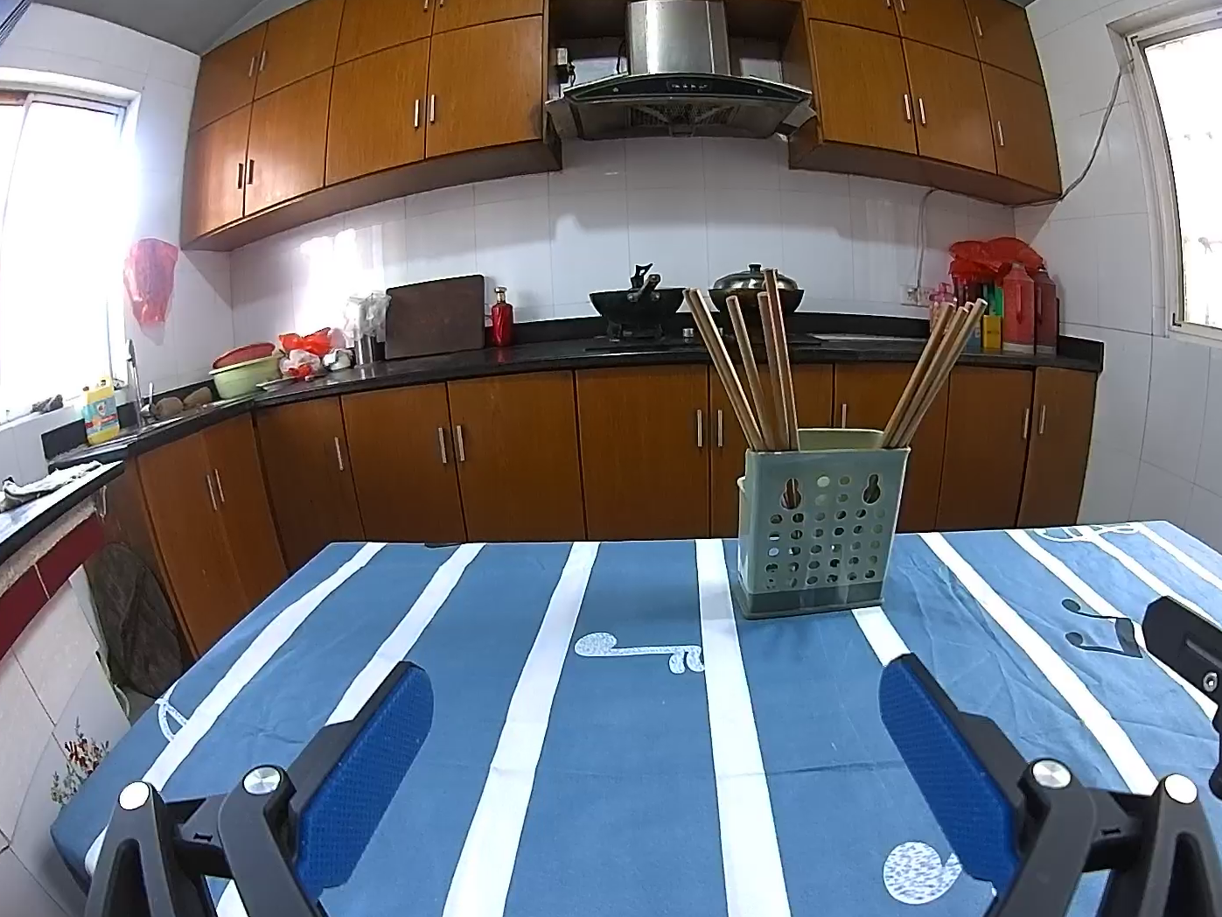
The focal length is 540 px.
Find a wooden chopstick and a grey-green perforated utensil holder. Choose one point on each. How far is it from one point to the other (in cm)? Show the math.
Wooden chopstick: pixel (709, 332), depth ≈ 35.5 cm
Grey-green perforated utensil holder: pixel (816, 529), depth ≈ 41.5 cm
Gap across the image ≈ 16.4 cm
Depth gap = 41.5 - 35.5 = 6.0 cm
Straight-line distance = √(gap across the image² + depth gap²) = √(16.4² + 6.0²) = 17.5 cm
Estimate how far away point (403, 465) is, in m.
1.541
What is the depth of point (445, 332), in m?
1.885
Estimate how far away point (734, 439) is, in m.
1.572
